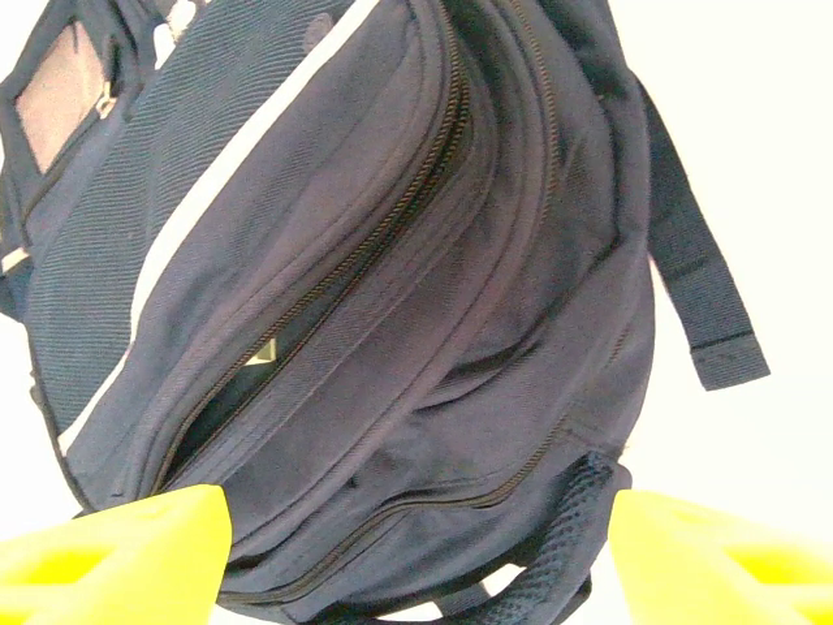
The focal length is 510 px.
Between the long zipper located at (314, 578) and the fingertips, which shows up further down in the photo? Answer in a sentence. The long zipper located at (314, 578) is further down in the photo.
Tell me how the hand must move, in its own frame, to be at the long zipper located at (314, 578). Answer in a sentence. Getting the fingertips onto the long zipper located at (314, 578) requires moving 0.038m left, 0.092m down and 0.052m forward.
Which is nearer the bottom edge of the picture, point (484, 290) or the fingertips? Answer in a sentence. The fingertips are nearer the bottom of the picture than point (484, 290).
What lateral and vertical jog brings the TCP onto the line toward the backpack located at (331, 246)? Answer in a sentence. To point right at the backpack located at (331, 246), I need to shift 0.025m left and 0.029m up.
